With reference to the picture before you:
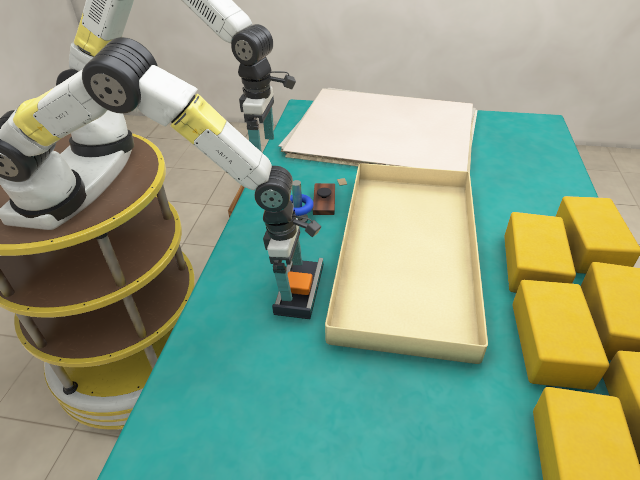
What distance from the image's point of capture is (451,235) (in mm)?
1339

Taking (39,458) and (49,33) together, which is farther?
(49,33)

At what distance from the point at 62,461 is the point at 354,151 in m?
1.457

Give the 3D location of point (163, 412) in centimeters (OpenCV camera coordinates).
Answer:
(-31.2, 34.4, 95.7)

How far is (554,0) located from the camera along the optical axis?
103.64 inches

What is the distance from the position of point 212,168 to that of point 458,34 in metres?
1.685

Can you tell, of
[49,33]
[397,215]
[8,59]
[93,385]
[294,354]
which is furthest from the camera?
[49,33]

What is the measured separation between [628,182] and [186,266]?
257.1 cm

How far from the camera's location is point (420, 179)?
1514mm

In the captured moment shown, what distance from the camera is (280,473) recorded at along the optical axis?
863 millimetres

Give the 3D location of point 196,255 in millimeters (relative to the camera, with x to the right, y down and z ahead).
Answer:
(-620, 78, 2412)

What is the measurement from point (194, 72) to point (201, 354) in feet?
8.821

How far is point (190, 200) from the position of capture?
276.5 centimetres

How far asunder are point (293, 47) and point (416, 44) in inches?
30.18

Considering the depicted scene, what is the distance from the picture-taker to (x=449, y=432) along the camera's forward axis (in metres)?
0.914

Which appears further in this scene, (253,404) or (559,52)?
(559,52)

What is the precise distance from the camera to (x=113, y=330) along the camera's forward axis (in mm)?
1504

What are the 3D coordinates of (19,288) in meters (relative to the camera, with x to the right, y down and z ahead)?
(-0.832, 0.134, 1.329)

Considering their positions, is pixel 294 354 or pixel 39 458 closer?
pixel 294 354

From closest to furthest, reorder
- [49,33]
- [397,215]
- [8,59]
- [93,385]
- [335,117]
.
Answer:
[397,215] < [93,385] < [335,117] < [8,59] < [49,33]

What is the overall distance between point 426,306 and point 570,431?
40.7 centimetres

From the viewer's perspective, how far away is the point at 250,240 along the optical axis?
4.415 ft

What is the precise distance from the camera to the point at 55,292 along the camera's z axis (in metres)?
1.316
